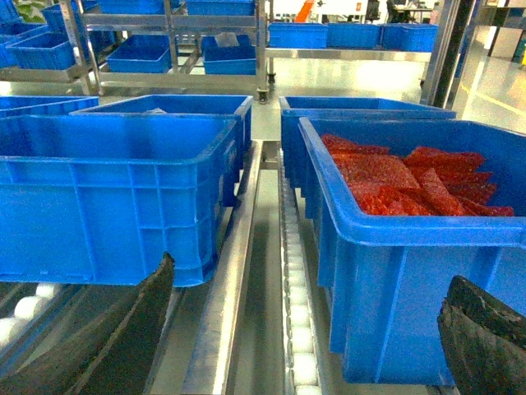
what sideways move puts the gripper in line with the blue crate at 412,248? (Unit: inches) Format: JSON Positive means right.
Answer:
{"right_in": 3}
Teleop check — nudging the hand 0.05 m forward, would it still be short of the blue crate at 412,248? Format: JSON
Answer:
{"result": true}
